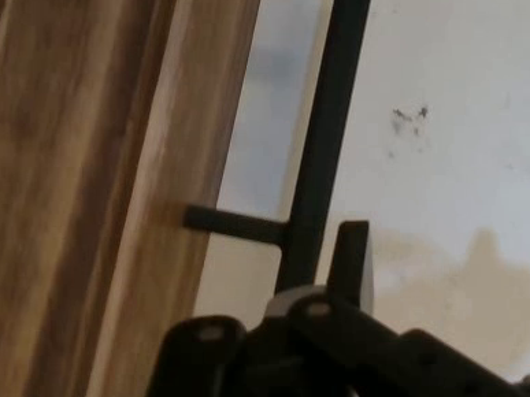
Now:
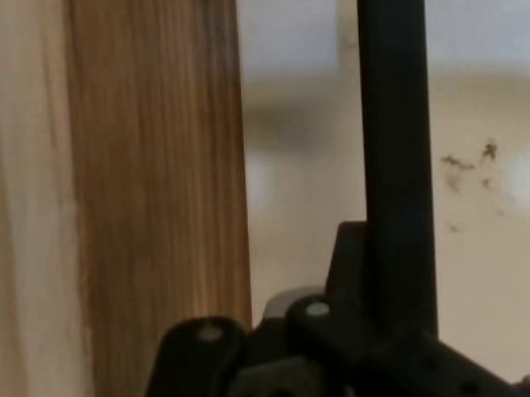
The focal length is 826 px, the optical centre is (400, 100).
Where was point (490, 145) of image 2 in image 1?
[424, 109]
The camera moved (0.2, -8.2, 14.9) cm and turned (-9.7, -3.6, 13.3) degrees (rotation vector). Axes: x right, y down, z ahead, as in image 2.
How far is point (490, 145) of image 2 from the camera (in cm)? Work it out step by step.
Match in image 1: (424, 109)
Lens distortion: small
Without the rotation = (424, 109) rotated by (9.7, 3.6, -13.3) degrees = (461, -43)
Shift in y = -43 − 145 = -188 px
Pixels from centre = -43 − 100 = -143 px
Depth = (focal length × move down − pixels from centre × move ahead) ÷ shift = (826 × (-8.2) − (-143) × 14.9) ÷ (-188) = (-6773.2 − (-2130.7)) ÷ (-188) = -4642.5 ÷ (-188) = 24.7 cm
